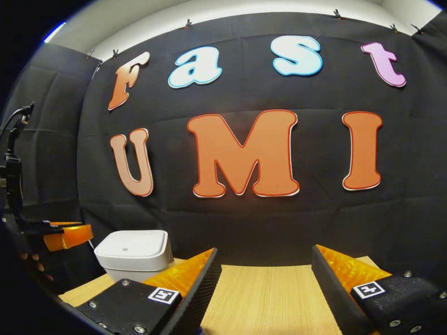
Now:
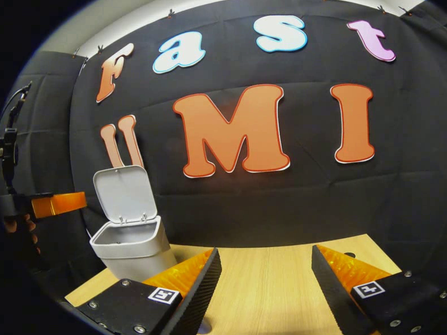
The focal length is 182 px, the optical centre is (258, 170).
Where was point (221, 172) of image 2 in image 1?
[231, 194]
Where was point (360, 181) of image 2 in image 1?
[365, 207]
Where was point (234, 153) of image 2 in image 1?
[245, 176]
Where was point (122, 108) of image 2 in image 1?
[134, 119]
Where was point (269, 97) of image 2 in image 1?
[283, 123]
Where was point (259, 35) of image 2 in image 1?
[275, 56]
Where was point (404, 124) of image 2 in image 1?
[411, 150]
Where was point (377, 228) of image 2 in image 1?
[378, 251]
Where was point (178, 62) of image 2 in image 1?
[194, 78]
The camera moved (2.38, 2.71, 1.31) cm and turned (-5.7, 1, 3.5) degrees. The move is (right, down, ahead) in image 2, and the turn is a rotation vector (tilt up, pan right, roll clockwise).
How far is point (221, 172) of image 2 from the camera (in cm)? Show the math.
In image 1: (231, 194)
Lens distortion: small
With the camera's turn undone = (231, 194) rotated by (5.7, -1, -3.5) degrees = (229, 177)
Disparity in x = 229 - 221 = 8 px, too small to triangulate
Depth by eye: about 57.9 cm
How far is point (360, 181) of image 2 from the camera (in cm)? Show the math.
In image 1: (365, 207)
Lens distortion: too large to triangulate
Depth by eye: about 58.2 cm
